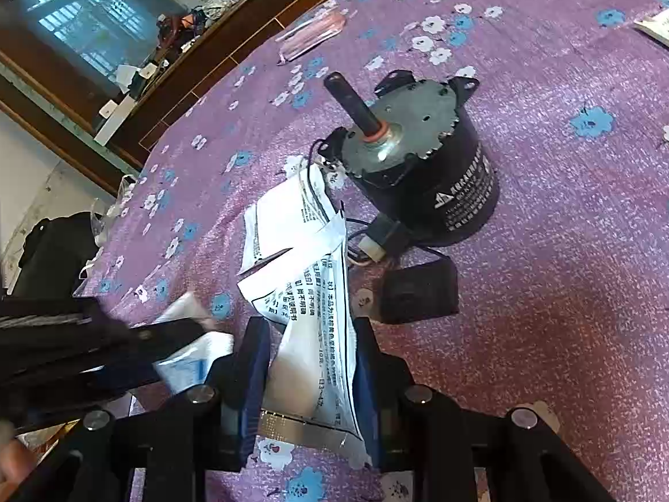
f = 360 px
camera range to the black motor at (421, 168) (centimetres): 12.0
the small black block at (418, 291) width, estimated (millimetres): 23
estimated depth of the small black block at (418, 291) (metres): 0.138
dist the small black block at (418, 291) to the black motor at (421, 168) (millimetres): 50
